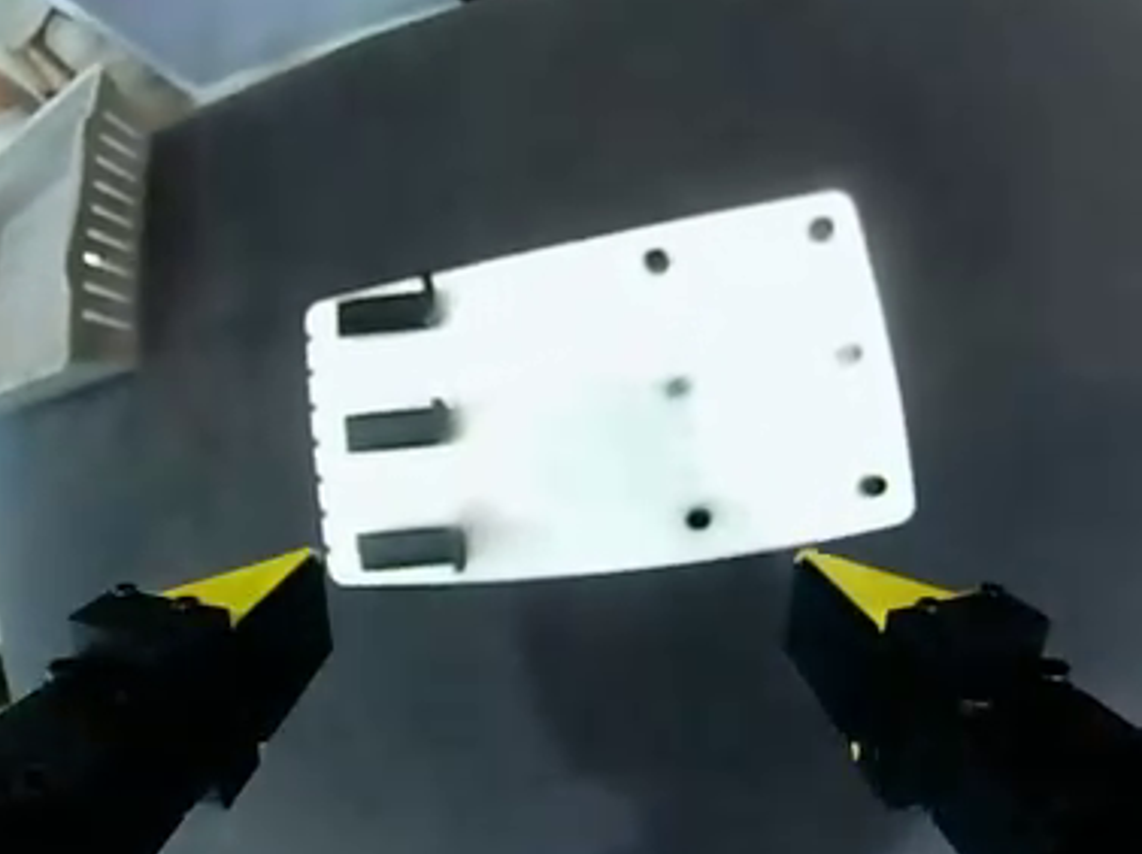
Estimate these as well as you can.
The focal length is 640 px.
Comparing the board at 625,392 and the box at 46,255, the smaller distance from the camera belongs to the board.
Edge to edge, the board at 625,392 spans 0.16 metres.
